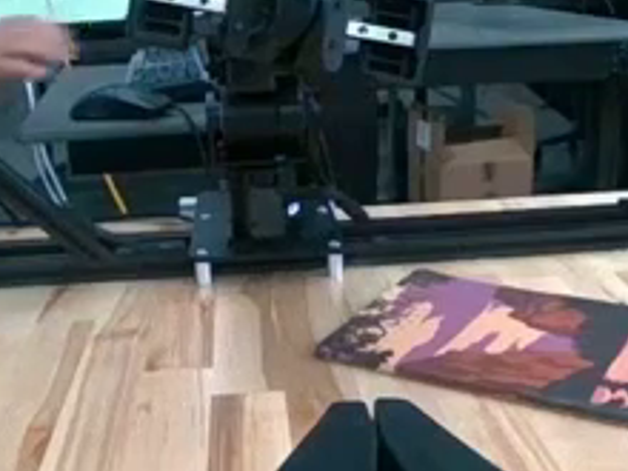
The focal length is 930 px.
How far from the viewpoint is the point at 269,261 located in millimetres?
754

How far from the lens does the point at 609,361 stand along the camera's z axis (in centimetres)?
56.1

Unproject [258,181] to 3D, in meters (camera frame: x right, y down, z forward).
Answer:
(-0.045, -0.043, 0.746)

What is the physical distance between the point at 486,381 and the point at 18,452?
0.267 meters

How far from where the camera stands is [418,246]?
2.528 ft

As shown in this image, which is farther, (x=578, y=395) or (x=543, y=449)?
(x=578, y=395)

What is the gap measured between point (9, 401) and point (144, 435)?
0.102 metres

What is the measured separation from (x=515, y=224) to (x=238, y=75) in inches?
11.09

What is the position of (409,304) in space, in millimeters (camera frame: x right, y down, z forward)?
(67, 49, 659)

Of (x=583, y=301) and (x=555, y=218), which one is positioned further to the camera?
(x=555, y=218)

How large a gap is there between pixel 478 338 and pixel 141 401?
0.219 meters

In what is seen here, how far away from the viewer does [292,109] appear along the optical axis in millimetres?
718

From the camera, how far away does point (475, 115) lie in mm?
3598

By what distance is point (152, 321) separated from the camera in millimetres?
660

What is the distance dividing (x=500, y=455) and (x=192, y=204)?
459mm

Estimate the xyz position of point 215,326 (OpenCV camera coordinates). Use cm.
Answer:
(-6.9, 6.4, 64.4)

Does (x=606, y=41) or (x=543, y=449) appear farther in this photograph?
(x=606, y=41)

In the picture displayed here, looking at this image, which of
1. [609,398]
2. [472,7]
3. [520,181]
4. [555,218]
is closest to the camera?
[609,398]

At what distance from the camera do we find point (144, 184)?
44.41 inches

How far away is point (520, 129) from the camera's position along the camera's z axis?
11.781 ft

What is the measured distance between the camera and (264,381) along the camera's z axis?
1.846ft

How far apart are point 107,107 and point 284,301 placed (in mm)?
529

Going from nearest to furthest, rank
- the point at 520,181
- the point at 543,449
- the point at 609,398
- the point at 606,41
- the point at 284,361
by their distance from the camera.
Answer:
1. the point at 543,449
2. the point at 609,398
3. the point at 284,361
4. the point at 606,41
5. the point at 520,181
